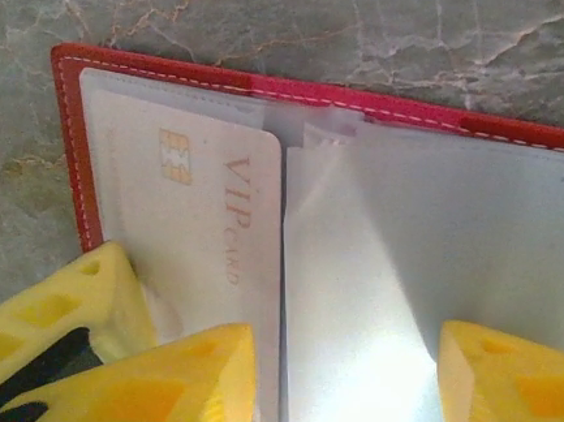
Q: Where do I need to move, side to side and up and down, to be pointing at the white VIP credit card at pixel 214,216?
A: Left: 0.030 m / up: 0.009 m.
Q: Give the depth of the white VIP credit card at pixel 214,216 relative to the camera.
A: ~0.115 m.
